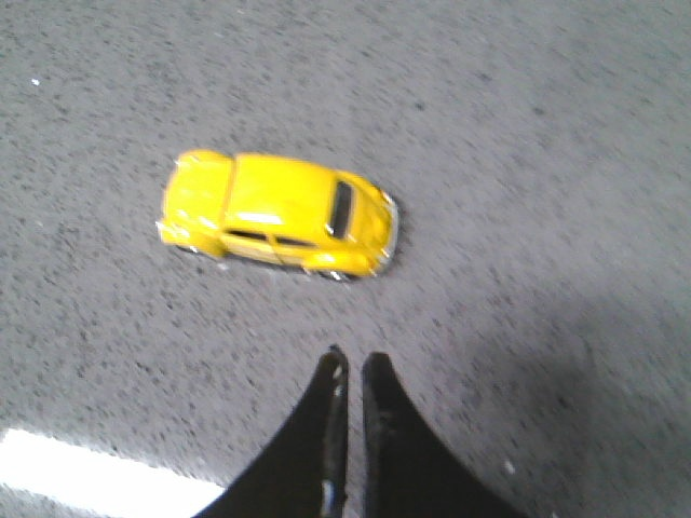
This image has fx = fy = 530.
Q: Estimate the camera's range to the yellow beetle at pixel (280, 213). Answer in cm.
A: 22.3cm
Q: What's the 3D distance the bright glare strip at pixel (87, 463) to the yellow beetle at pixel (280, 213), in cm?
A: 13.7cm
Q: From where this photo was taken, how far away is the surface at (632, 161), in cm?
A: 26.5cm
